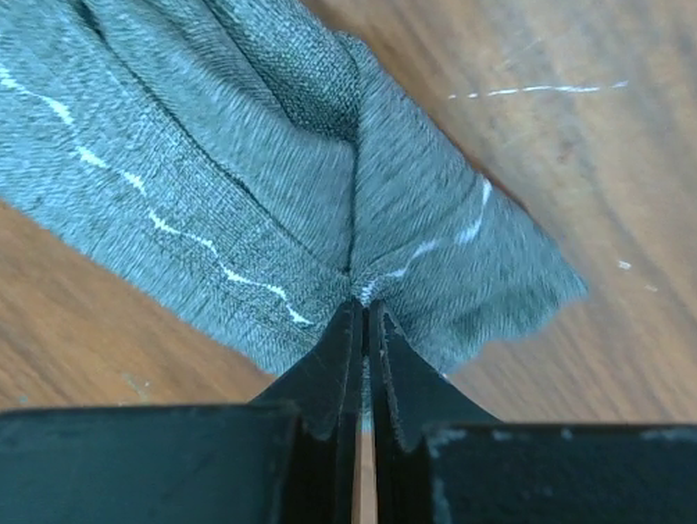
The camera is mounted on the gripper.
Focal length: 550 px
Report the depth value at pixel (113, 161). Use inches. Leave out the unit. Answer: 5.4
Camera distance of pixel (236, 178), in inches? Leave out the unit. Answer: 5.3
Give the depth of pixel (389, 317) relative to the camera. Use inches. Leave out the unit. Answer: 5.2
